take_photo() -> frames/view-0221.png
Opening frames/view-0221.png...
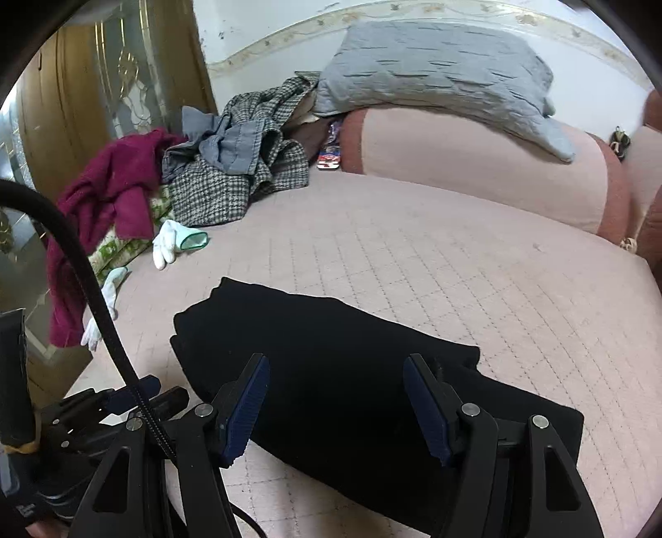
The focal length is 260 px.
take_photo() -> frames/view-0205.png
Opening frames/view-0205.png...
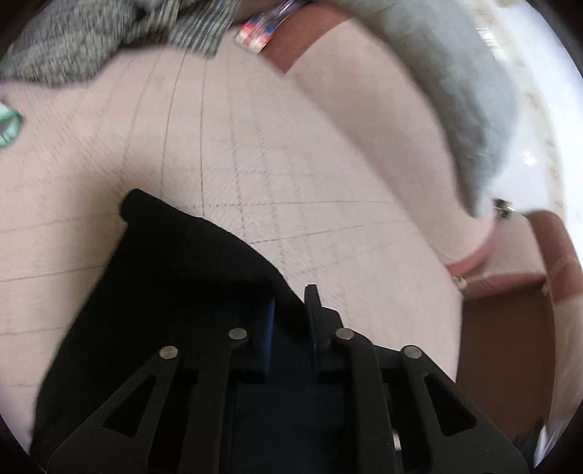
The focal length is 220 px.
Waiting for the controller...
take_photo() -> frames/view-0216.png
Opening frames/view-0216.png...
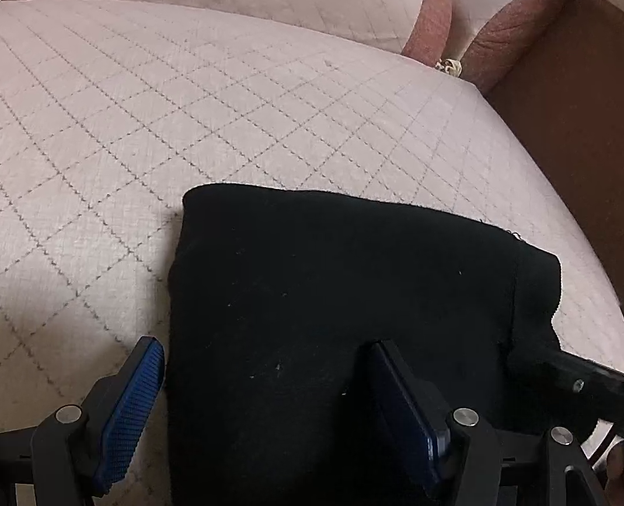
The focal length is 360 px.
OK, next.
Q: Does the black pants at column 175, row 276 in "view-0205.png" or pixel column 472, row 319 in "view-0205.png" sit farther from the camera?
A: Pixel column 472, row 319 in "view-0205.png" is the more distant one.
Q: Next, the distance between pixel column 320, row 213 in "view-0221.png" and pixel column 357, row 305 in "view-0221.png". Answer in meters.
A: They're about 0.237 metres apart.
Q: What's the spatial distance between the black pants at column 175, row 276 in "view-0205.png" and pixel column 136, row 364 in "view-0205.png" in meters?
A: 0.064 metres
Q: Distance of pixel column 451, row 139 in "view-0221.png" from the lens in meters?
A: The camera is 0.444 metres from pixel column 451, row 139 in "view-0221.png".
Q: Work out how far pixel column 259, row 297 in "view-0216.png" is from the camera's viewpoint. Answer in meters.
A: 0.124 metres, roughly.
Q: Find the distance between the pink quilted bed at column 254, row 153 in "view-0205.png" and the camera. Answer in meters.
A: I'd estimate 0.214 metres.
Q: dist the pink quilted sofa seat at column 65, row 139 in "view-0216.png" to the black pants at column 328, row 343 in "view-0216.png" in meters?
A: Looks like 0.192 metres.
